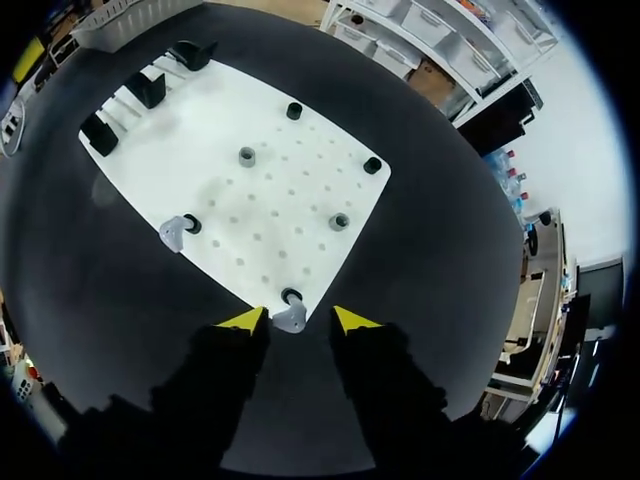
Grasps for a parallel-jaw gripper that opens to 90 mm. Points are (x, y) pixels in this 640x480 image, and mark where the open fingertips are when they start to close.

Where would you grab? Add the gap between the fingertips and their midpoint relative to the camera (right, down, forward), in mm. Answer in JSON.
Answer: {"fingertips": [[172, 271], [199, 195]], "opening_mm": 53, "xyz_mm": [-78, 0, 120]}

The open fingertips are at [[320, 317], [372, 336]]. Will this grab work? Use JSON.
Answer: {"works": false, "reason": "misses"}

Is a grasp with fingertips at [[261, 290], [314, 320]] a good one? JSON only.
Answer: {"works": true}

